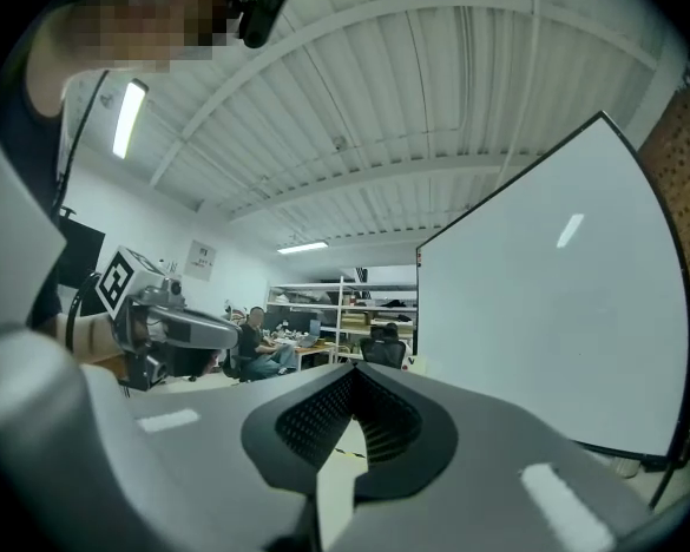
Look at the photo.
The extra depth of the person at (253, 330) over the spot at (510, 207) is 1.6 metres.
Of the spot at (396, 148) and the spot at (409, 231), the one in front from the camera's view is the spot at (396, 148).
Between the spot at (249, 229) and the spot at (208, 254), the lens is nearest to the spot at (208, 254).
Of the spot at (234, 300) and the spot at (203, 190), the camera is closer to the spot at (203, 190).
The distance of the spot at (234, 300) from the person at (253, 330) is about 1.3 metres.
